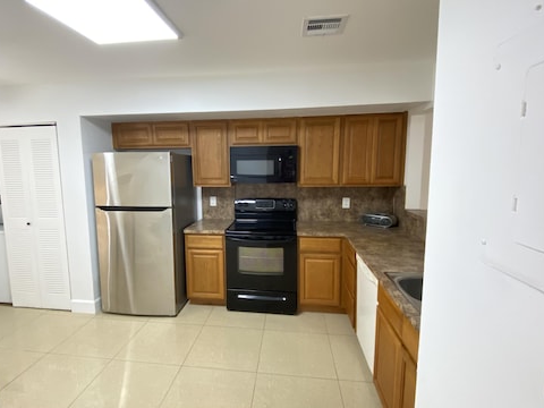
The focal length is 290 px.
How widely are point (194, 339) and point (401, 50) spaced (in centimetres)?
301

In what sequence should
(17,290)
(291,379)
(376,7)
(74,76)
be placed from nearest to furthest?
(376,7) < (291,379) < (74,76) < (17,290)

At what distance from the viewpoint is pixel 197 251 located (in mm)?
3120

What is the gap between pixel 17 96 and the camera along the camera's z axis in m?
2.75

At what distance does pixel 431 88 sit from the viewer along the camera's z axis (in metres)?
2.61

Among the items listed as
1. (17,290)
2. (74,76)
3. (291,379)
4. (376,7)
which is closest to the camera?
(376,7)

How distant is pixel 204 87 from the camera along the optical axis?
2710 millimetres

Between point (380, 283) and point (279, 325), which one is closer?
point (380, 283)

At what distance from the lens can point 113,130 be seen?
3181 mm

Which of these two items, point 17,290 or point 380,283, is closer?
point 380,283

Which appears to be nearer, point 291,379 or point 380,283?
point 380,283

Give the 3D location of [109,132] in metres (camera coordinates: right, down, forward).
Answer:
(-1.93, -0.85, 3.21)

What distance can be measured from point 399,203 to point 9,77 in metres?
4.13

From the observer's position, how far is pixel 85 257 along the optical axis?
297 centimetres

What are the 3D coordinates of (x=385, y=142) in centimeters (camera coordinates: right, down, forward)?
(117, -64, 309)

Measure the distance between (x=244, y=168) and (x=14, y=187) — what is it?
2.52m

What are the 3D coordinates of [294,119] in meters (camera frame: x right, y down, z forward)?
(0.22, -0.91, 3.12)

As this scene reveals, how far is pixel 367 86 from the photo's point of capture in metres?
2.65

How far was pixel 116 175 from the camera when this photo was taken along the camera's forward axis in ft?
9.20

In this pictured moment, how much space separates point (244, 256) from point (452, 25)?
260cm

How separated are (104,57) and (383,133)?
269cm

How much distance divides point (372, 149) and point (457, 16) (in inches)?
94.4

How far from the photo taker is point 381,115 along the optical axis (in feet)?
10.0
